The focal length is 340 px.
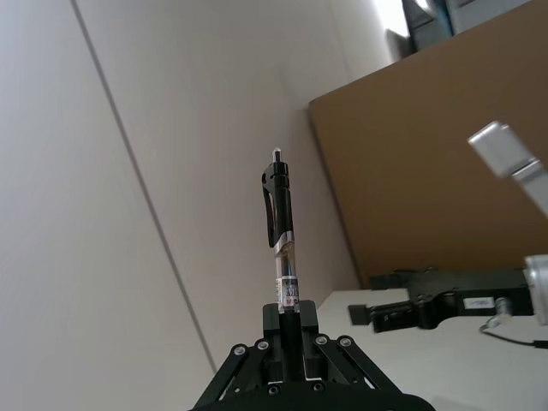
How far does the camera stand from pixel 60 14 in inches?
18.77

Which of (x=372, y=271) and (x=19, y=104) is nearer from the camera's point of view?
(x=19, y=104)

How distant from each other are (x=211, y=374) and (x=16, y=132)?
458mm

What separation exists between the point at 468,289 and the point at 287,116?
2.216 feet

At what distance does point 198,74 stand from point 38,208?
379 mm

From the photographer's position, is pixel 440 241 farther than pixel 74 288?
Yes

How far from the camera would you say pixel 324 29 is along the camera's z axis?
1149 mm

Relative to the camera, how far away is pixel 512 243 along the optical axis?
0.71 meters

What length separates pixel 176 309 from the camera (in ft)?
1.76

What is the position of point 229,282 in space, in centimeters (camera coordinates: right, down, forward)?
(-8.7, 15.3, 63.0)

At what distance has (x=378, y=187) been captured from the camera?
33.38 inches

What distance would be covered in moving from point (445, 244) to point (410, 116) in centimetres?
31.1

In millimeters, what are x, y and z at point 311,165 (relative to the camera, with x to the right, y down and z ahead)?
(97, -94, 921)

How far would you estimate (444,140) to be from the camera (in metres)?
0.73

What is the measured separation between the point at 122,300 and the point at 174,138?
280mm

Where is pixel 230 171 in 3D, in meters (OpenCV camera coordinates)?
(-0.090, -0.058, 0.685)

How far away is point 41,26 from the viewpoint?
1.501ft

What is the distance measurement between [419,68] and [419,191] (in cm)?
27.3

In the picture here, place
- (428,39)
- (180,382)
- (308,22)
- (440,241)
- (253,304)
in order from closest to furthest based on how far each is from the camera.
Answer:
1. (180,382)
2. (253,304)
3. (440,241)
4. (308,22)
5. (428,39)

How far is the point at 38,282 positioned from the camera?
40.1 cm

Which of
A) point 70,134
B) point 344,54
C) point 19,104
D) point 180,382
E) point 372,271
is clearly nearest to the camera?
point 19,104

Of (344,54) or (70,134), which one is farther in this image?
(344,54)

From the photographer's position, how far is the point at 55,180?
43.8cm
